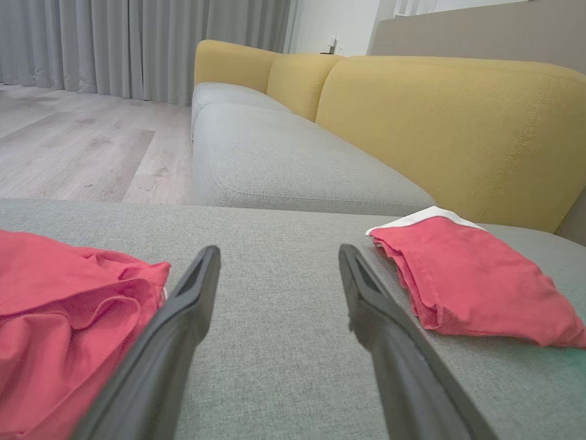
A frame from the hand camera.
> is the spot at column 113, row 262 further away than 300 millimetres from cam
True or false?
false
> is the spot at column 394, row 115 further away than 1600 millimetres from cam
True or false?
false
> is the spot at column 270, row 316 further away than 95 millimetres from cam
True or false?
true
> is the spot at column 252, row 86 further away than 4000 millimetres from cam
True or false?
false
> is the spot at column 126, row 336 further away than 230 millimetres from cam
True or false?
false
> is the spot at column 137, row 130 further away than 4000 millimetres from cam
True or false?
false
